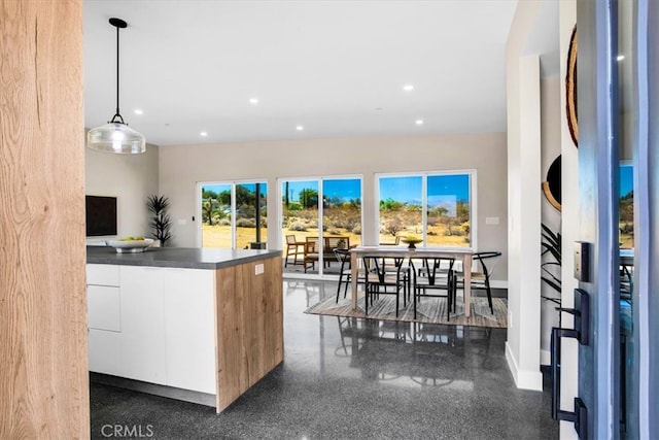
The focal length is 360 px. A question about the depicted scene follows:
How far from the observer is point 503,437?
2.05 meters

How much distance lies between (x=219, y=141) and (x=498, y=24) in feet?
19.7

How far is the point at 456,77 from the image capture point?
4.09 m

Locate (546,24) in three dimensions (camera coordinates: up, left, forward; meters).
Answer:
(1.15, -1.28, 2.14)

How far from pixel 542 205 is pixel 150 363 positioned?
3.20 m

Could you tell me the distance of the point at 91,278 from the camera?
8.65 feet

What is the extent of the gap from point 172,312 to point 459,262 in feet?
17.6

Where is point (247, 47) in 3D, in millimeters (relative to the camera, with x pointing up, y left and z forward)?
(1582, 753, 3354)

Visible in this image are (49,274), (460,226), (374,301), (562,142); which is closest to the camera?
(49,274)

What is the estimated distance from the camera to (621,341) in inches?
27.8

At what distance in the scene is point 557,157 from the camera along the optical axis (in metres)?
2.87

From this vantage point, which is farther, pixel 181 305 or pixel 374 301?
pixel 374 301

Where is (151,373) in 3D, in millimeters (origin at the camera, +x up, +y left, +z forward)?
(-1057, 1223, 2510)

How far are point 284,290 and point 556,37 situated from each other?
5.13 metres

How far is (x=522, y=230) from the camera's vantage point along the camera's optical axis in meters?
2.60

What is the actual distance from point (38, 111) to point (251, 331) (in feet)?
6.67

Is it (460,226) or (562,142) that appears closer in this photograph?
(562,142)

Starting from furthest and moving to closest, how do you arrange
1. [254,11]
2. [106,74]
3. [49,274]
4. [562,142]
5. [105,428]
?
[106,74] → [254,11] → [105,428] → [562,142] → [49,274]

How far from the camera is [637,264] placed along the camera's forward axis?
0.62 metres

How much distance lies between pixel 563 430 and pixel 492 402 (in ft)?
3.96

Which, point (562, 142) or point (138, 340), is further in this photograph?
point (138, 340)

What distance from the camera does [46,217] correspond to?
1027 millimetres

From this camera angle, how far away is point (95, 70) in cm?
385
